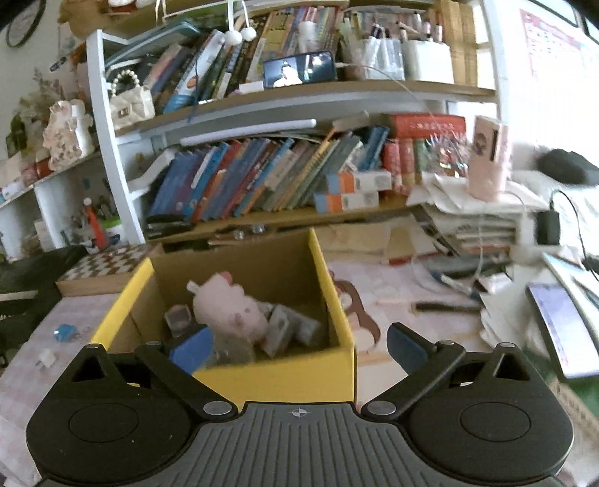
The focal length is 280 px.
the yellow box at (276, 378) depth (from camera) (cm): 17.6
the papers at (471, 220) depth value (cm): 42.8
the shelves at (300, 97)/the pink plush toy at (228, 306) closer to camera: pink plush toy
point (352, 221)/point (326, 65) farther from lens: point (352, 221)
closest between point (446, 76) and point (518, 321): point (518, 321)
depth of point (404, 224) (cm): 58.8
